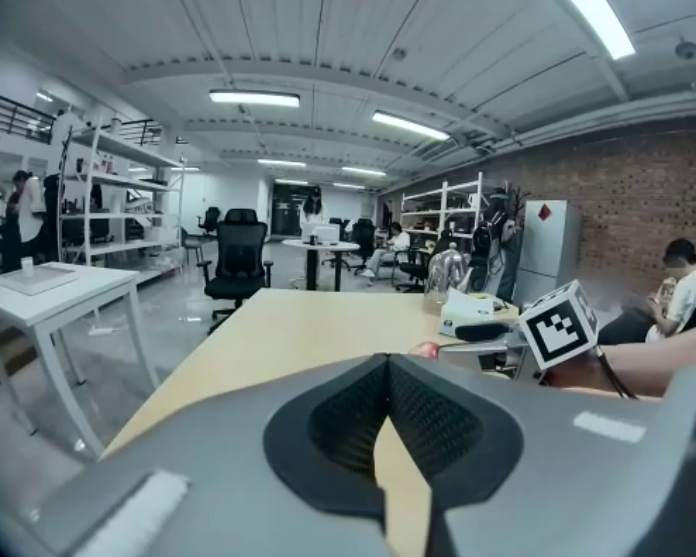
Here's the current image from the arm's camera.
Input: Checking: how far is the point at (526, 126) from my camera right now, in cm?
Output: 199.7
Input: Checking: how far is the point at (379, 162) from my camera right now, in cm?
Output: 455.7
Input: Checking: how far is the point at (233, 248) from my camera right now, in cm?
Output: 196.5
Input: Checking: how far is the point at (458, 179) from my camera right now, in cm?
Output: 373.2
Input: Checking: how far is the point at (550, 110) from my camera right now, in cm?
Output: 144.7
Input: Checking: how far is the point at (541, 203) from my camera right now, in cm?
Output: 163.5
